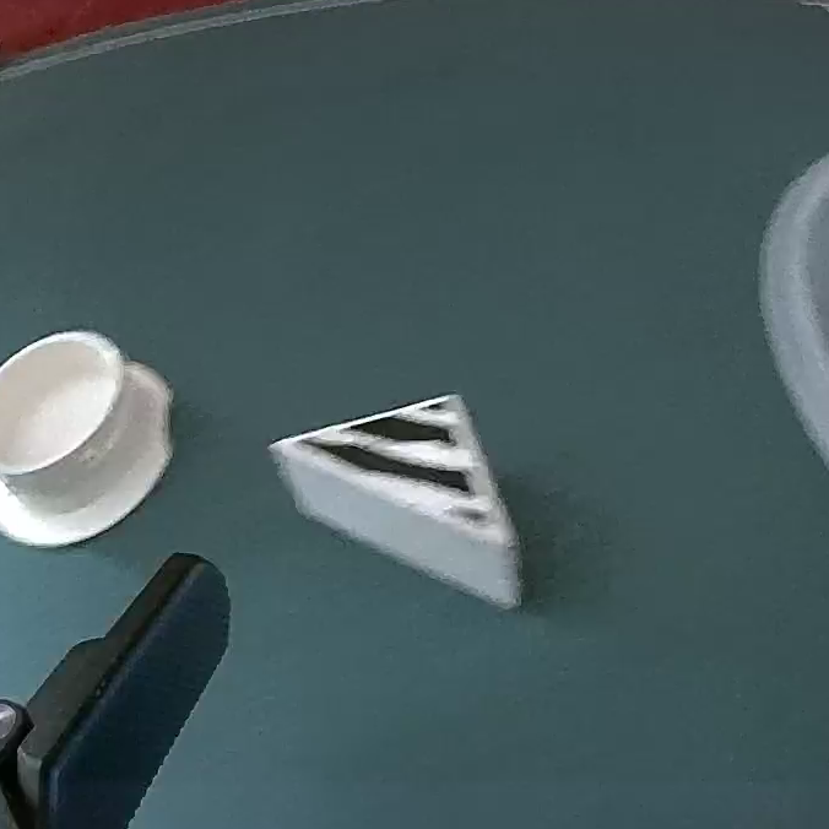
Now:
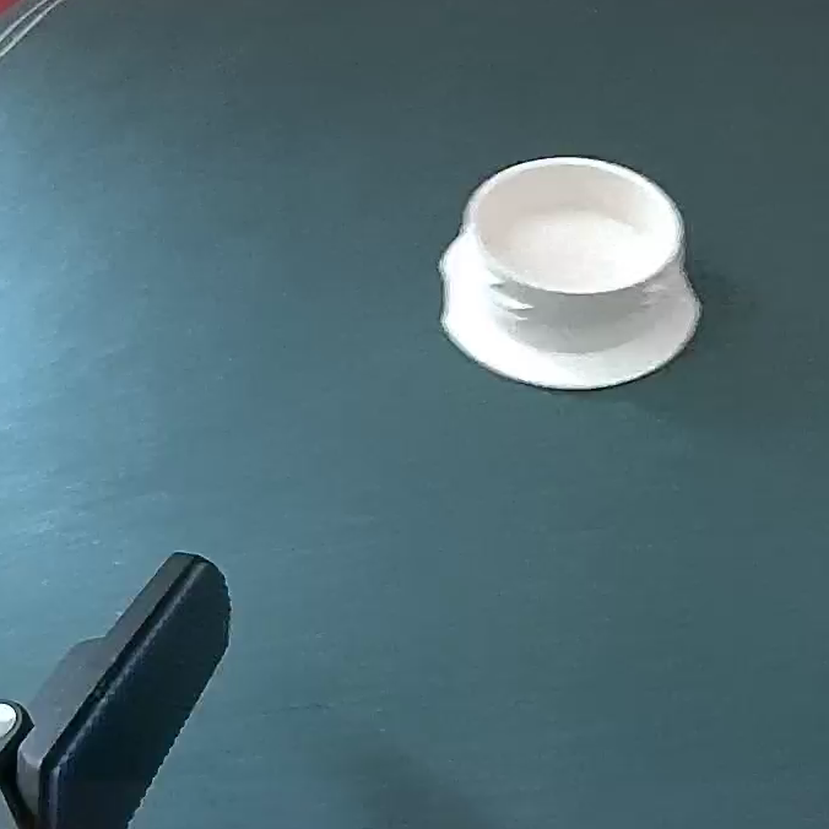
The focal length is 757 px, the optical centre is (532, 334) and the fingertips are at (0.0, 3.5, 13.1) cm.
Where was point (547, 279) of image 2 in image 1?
[19, 460]
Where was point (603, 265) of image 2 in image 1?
[62, 436]
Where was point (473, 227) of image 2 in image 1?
out of view
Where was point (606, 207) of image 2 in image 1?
[82, 376]
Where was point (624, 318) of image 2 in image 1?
[93, 476]
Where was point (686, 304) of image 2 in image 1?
[156, 448]
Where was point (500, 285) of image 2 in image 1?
out of view
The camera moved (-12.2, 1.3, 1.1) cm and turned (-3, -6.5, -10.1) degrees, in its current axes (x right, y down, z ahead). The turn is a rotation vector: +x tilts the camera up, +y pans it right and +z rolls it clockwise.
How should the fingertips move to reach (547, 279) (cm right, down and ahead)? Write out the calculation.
Match in image 1: (19, 460)
Lens distortion: too large to triangulate
Depth by eye ≈ 17.3 cm
Right of the camera = (x - centre x) · depth / focal length = (547 - 532) · 17.3 / 757 = 0.3 cm
Down from the camera = (y - centre y) · depth / focal length = (279 - 334) · 17.3 / 757 = -1.3 cm
Offset = (right, down, depth) - fingertips = (0.3, -1.3, 17.3) - (0.0, 3.5, 13.1) = (0.3, -4.8, 4.2) cm
Between the fingers? no
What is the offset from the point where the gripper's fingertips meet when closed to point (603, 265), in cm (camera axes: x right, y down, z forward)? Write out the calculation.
Match in image 1: (62, 436)
Lens distortion: too large to triangulate
Depth by eye ≈ 17.5 cm
Right of the camera = (x - centre x) · depth / focal length = (603 - 532) · 17.5 / 757 = 1.6 cm
Down from the camera = (y - centre y) · depth / focal length = (265 - 334) · 17.5 / 757 = -1.6 cm
Offset = (right, down, depth) - fingertips = (1.6, -1.6, 17.5) - (0.0, 3.5, 13.1) = (1.6, -5.1, 4.4) cm
Between the fingers? no
